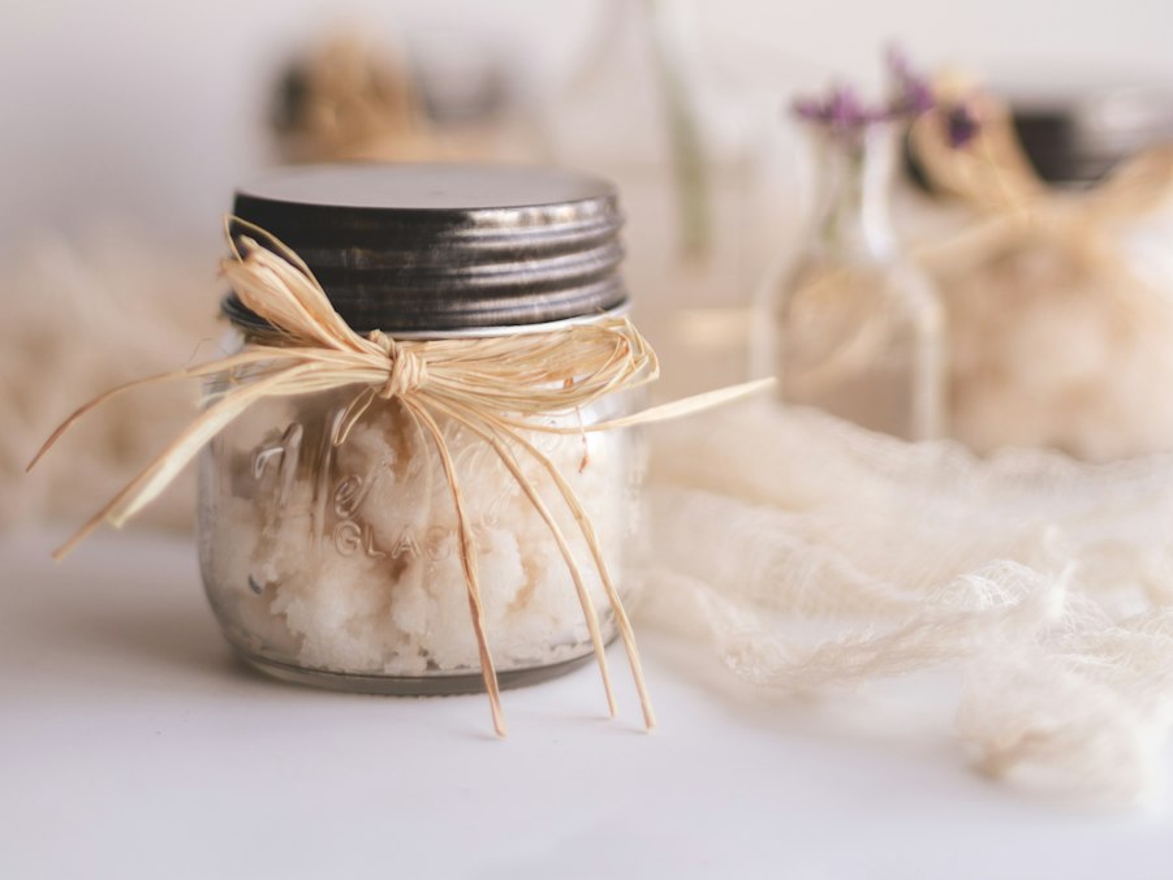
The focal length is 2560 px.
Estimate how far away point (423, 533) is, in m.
0.48
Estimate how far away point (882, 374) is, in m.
0.61
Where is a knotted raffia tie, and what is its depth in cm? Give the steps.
Pixel: (431, 401)
Edges: (99, 395), (757, 388)
Span in the image = √((757 - 99)² + (395 - 388)²) = 658 px
Real span ≈ 12.4 cm
Depth = focal length · real span / span in the image = 2560 · 12.4 / 658 = 48.2 cm
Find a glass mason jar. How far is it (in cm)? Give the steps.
Pixel: (382, 477)
Edges: (371, 691), (469, 168)
Span in the image = √((469 - 371)² + (691 - 168)²) = 532 px
Real span ≈ 10.1 cm
Depth = focal length · real span / span in the image = 2560 · 10.1 / 532 = 48.6 cm
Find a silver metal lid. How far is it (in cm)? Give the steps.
Pixel: (447, 240)
Edges: (238, 224), (622, 257)
Span in the image = √((622 - 238)² + (257 - 224)²) = 385 px
Real span ≈ 7.4 cm
Depth = focal length · real span / span in the image = 2560 · 7.4 / 385 = 49.2 cm
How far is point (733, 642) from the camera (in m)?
0.51
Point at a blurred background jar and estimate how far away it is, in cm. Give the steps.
Pixel: (1069, 264)
Edges: (1049, 82), (1089, 457)
Span in the image = √((1089 - 1049)² + (457 - 82)²) = 377 px
Real span ≈ 9.4 cm
Depth = focal length · real span / span in the image = 2560 · 9.4 / 377 = 63.8 cm
